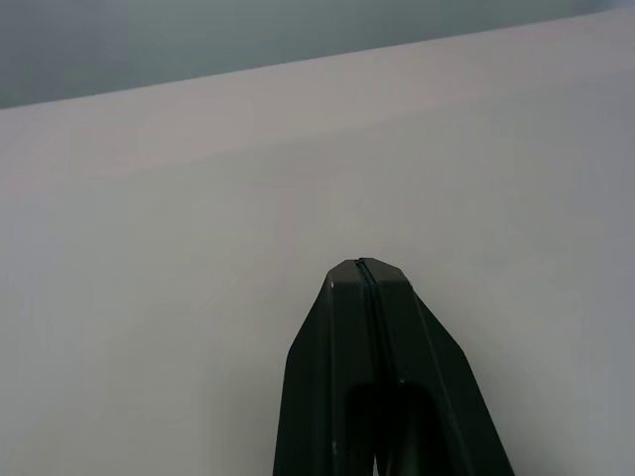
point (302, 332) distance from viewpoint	7.1 centimeters
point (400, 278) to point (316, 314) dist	1.8 centimeters
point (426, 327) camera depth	6.6 centimeters
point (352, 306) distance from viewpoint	6.9 centimeters
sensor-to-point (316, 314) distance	7.2 centimeters
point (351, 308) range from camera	6.8 centimeters
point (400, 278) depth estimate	7.5 centimeters
